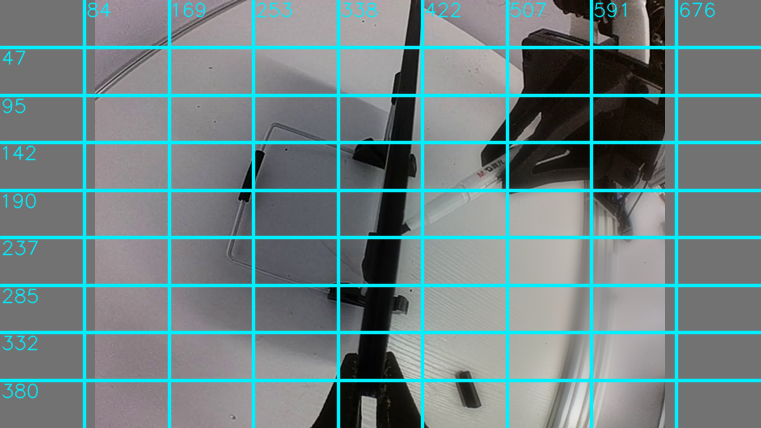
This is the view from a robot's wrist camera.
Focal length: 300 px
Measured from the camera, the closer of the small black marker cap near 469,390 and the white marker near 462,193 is the white marker.
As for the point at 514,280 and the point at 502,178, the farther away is the point at 514,280.
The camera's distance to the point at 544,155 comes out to 13.7 centimetres.
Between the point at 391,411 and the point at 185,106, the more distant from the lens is the point at 185,106.
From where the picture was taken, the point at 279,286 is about 26.0 centimetres away.
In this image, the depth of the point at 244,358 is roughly 22.3 centimetres.
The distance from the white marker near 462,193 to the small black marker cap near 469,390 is 23.7 centimetres.
